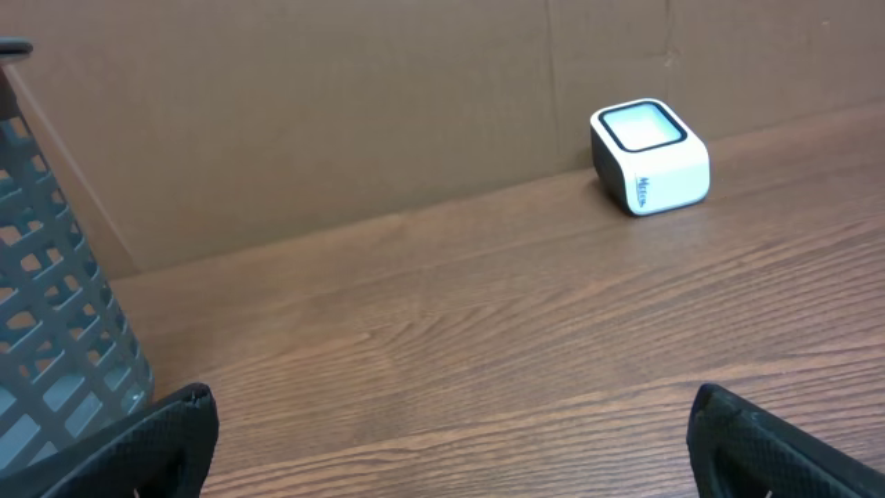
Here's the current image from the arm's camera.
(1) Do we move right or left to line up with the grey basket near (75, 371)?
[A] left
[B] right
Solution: [A]
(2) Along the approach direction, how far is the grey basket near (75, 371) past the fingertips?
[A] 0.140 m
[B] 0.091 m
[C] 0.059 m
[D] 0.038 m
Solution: [A]
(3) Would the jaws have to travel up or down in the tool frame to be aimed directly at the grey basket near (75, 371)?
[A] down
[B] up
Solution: [A]
